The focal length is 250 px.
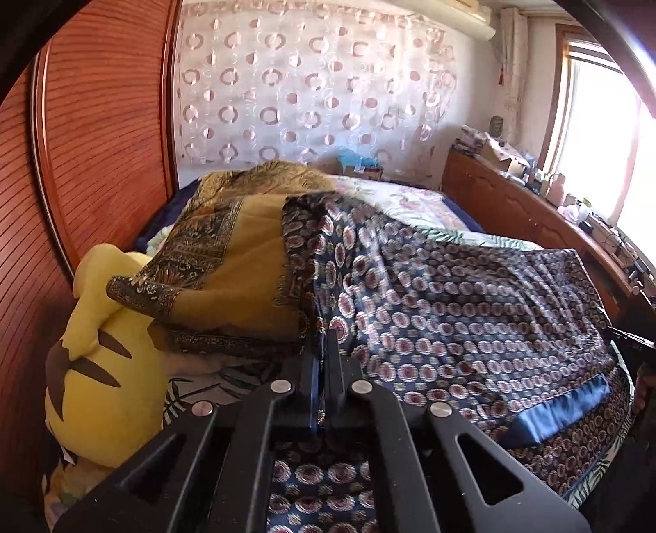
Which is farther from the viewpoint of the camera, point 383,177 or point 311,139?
point 383,177

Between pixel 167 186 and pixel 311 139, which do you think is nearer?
pixel 167 186

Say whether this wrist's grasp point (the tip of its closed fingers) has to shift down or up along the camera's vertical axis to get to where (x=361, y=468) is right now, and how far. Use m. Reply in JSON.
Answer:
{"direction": "down", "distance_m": 0.079}

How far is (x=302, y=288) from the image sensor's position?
0.145 m

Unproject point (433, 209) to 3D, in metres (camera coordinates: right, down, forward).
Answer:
(0.565, -0.332, 1.170)

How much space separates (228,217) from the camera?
0.211 meters

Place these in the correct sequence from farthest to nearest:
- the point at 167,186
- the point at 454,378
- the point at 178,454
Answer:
the point at 167,186 > the point at 454,378 > the point at 178,454

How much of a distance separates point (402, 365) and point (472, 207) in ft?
6.527

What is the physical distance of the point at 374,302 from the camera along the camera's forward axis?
0.582 feet

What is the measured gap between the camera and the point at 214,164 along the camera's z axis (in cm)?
174.5

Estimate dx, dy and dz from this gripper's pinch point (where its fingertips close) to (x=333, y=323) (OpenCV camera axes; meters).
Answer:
(0.006, -0.009, 0.004)

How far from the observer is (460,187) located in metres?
1.809

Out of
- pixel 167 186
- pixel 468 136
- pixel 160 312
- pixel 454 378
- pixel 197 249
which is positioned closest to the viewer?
pixel 160 312

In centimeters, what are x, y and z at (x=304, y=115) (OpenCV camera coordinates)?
(-13.2, -119.0, 161.0)

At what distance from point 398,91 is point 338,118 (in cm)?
53.8

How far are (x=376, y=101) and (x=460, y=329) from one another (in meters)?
1.975

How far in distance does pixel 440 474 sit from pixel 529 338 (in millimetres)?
257

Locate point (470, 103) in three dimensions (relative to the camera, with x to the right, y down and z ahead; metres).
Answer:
(1.315, -1.510, 1.556)

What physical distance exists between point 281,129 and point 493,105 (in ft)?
6.395

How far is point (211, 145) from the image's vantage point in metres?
1.646

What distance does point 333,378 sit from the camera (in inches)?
3.21

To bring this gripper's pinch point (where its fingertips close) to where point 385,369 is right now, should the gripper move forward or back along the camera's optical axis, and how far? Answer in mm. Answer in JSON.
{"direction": "forward", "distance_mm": 22}

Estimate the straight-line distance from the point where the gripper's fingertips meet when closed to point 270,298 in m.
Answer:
0.039

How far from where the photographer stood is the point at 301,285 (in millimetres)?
149

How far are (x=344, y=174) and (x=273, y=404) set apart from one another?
1859 mm

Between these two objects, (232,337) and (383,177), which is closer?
(232,337)

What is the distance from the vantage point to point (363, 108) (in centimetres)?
162.0
